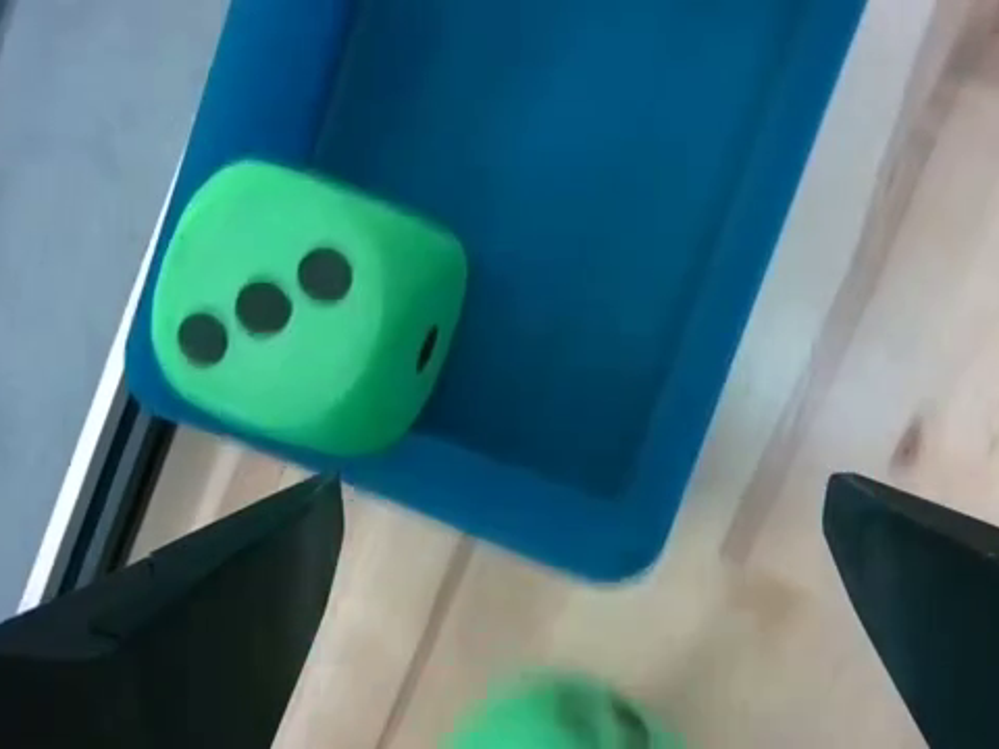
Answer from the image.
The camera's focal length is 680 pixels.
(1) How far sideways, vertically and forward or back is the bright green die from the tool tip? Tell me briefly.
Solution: 7.6 cm left, 0.6 cm up and 9.6 cm forward.
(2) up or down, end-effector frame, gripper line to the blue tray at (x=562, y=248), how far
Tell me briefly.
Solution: Target offset 1.3 cm up.
